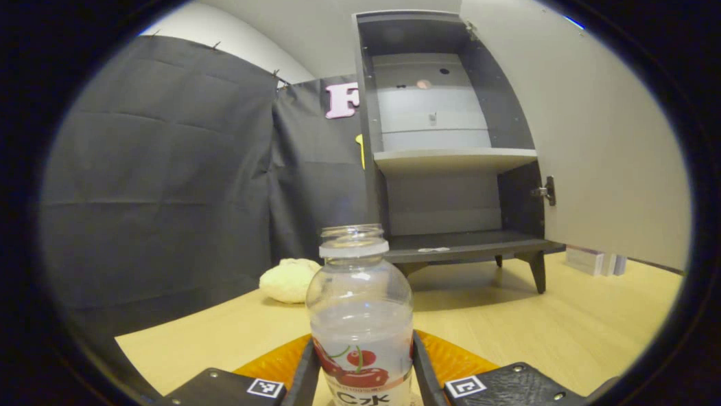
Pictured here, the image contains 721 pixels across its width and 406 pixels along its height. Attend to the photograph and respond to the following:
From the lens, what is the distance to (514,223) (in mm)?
507

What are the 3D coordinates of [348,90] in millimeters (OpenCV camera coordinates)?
(-73, -836, 1259)

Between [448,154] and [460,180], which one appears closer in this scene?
[448,154]

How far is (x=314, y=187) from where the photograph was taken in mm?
1137

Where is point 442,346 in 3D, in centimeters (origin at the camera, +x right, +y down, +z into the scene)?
(4.9, 9.4, 9.6)

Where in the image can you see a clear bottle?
(360, 328)

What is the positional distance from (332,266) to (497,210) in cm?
68.9

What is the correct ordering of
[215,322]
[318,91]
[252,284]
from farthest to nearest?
[318,91], [252,284], [215,322]

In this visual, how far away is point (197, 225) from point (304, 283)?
665mm

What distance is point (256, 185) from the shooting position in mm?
1125

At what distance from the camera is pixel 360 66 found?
18.33 inches

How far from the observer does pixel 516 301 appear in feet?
1.176

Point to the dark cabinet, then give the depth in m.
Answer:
(448, 142), 0.685 m

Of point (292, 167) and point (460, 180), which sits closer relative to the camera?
point (460, 180)

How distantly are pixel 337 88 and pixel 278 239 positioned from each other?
44.95 inches

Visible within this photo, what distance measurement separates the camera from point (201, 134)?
0.813 meters

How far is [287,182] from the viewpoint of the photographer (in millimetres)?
1169

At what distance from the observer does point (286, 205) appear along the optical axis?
3.775ft

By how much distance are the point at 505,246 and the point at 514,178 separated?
26.3 cm
